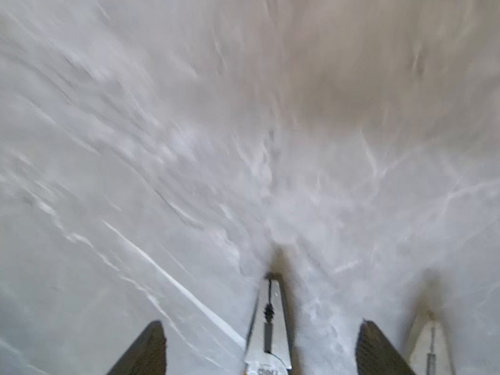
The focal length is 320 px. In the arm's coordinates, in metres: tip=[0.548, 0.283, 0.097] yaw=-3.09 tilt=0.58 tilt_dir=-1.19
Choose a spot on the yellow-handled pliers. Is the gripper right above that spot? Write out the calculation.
Yellow-handled pliers: at (267, 363)
Where the gripper would land: (283, 278)
Error right in the image ≈ -0.007 m
Error up in the image ≈ -0.034 m
Image right, in the arm's axes = (cos(yaw), sin(yaw)) = (cos(-3.09), sin(-3.09)) = (-0.999, -0.052)
Image up, in the arm's axes = (-sin(yaw), cos(yaw)) = (0.052, -0.999)
Move = error right * image right + error up * image up = -0.007 * (-0.999, -0.052) + (-0.034) * (0.052, -0.999) = (0.005, 0.034) m
Target = tip + move = (0.548, 0.283) + (0.005, 0.034) = (0.553, 0.317) m
Length of the move = sqrt(0.005^2 + 0.034^2) = 0.034 m
Lined up (within 0.02 m)? 0.034 >= 0.02, so no
